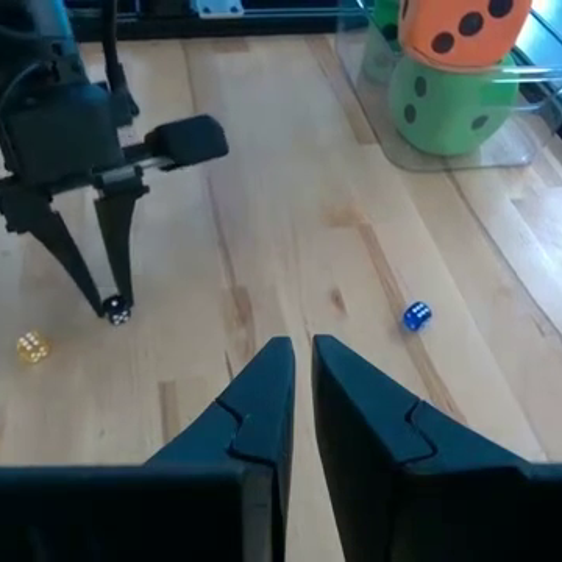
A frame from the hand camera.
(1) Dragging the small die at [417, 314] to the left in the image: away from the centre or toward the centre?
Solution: toward the centre
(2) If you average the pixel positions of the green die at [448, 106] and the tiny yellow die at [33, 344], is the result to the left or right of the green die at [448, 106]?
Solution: left
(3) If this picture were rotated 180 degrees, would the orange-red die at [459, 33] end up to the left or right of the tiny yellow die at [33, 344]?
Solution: left
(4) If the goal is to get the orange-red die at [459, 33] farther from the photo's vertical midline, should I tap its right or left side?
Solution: left
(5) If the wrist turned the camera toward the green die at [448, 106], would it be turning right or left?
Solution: right
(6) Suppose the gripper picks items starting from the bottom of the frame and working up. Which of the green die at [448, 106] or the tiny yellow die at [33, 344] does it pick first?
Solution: the tiny yellow die
